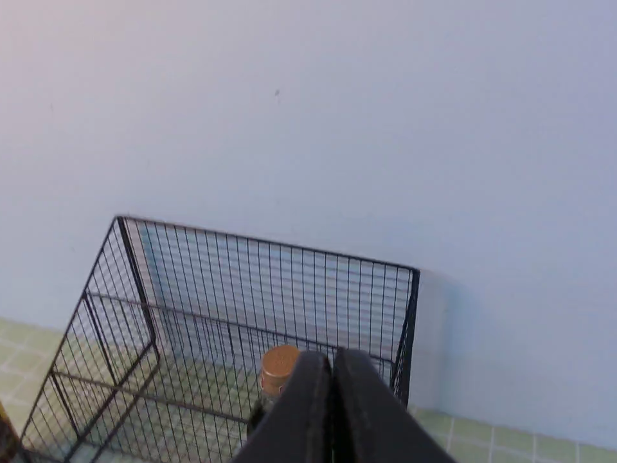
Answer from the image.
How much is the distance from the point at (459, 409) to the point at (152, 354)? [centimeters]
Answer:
The distance is about 42.3 centimeters.
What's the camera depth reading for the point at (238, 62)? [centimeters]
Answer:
51.7 centimeters.
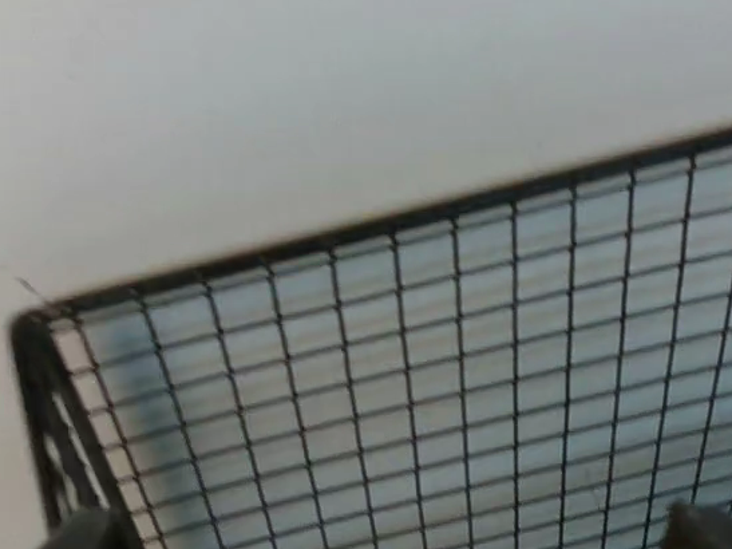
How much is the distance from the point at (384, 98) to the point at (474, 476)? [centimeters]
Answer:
The distance is about 14.4 centimeters.
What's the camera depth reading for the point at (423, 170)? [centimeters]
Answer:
26.5 centimeters.
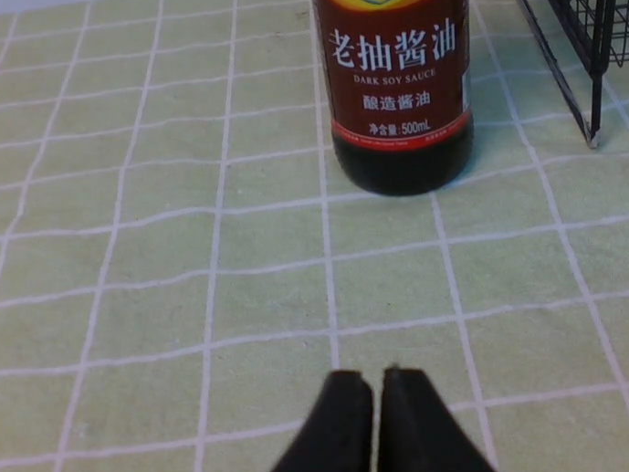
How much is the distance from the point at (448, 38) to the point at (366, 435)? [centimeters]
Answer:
The distance is about 24.2 centimeters.
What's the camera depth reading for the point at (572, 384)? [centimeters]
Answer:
27.7 centimeters.
